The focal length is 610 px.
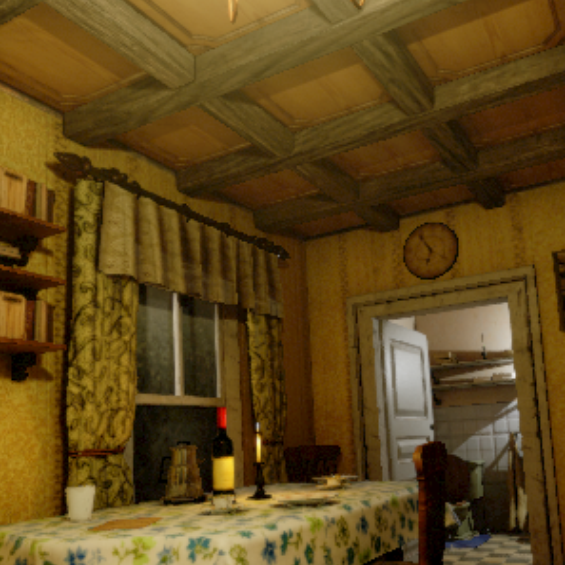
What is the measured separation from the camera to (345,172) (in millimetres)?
4208

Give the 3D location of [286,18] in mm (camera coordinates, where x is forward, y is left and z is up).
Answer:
(2752, -34, 1093)

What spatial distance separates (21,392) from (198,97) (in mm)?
1620

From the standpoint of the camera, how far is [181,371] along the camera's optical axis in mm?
3860

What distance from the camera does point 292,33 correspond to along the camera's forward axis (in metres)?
2.72

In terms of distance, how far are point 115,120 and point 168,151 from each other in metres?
0.61

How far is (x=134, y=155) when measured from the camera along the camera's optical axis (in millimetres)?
3864

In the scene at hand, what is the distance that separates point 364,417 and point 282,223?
167 cm

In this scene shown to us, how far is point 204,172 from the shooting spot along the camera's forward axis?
402 centimetres

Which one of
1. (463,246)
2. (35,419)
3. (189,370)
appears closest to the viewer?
(35,419)

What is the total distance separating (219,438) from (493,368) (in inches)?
187

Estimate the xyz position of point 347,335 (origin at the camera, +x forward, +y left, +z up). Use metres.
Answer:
(5.05, -0.56, -0.47)

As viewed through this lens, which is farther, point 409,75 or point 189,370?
point 189,370

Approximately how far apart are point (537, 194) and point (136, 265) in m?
2.90

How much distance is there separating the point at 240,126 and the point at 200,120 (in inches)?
11.3

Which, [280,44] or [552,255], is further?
[552,255]

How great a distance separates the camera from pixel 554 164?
4151 millimetres

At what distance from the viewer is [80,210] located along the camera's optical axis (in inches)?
128

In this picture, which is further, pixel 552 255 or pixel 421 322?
pixel 421 322

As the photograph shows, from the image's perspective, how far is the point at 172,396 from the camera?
375cm

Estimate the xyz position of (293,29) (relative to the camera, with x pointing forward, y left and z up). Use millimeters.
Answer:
(2718, -65, 1036)

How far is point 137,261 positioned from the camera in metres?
3.43

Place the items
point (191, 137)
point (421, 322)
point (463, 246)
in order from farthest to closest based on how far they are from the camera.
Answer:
point (421, 322), point (463, 246), point (191, 137)
